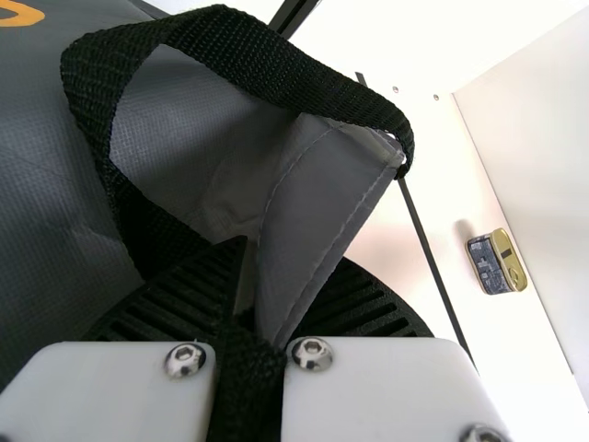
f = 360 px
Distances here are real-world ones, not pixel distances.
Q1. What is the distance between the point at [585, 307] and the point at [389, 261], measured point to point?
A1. roughly 452 mm

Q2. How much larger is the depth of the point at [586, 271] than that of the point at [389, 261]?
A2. roughly 170 mm

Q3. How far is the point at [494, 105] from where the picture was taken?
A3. roughly 712 mm

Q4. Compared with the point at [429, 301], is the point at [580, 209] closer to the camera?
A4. no

